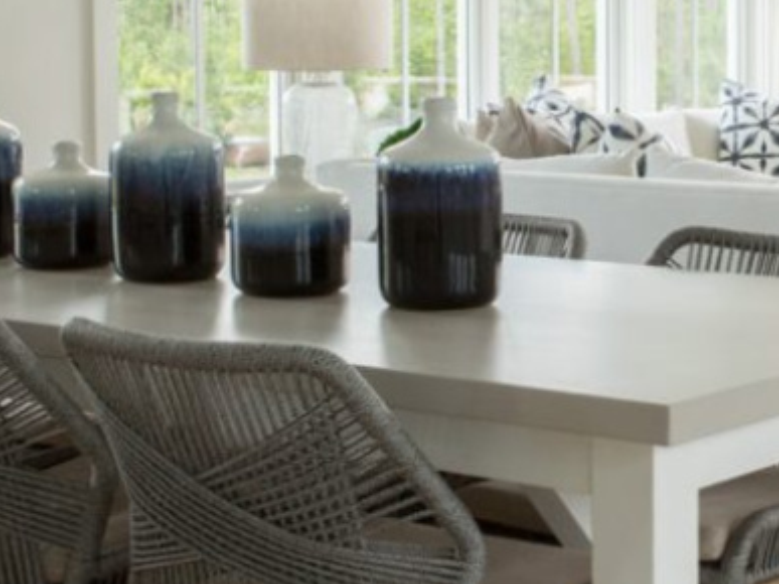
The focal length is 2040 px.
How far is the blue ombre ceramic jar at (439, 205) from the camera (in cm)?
279.1
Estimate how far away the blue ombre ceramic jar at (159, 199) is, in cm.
308.8
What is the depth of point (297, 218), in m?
2.953
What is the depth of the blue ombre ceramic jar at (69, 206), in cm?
326.4
